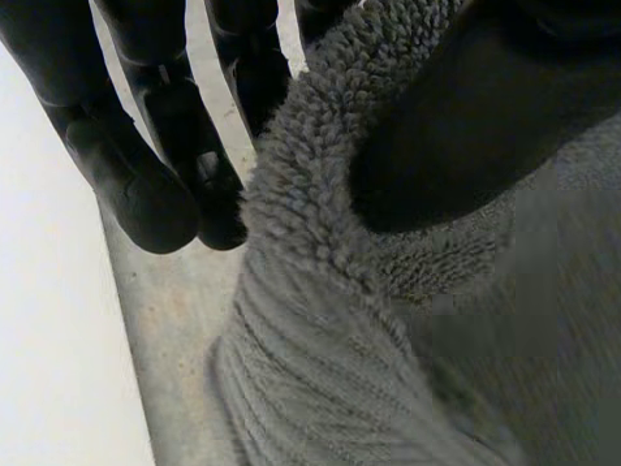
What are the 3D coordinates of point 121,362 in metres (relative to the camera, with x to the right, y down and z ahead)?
(-0.214, 0.147, 0.571)

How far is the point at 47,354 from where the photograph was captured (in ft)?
1.746

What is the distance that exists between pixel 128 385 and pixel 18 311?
140mm

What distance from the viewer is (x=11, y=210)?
0.568m

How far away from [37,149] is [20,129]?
30 mm

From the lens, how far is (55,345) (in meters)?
0.540

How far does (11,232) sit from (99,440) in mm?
247

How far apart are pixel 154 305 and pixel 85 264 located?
0.093 meters

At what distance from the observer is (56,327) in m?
0.547

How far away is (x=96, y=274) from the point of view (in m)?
0.595

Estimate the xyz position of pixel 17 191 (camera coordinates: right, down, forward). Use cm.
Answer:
(-33.4, -4.7, 58.0)

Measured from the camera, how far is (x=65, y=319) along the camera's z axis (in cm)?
55.6

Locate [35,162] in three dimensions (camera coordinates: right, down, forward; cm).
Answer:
(-32.5, -8.4, 60.5)

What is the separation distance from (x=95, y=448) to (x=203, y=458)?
0.117m

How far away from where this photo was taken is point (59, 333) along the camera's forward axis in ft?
1.793

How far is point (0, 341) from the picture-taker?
512 millimetres

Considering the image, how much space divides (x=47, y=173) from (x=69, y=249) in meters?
0.098

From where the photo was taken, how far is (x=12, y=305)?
531 mm
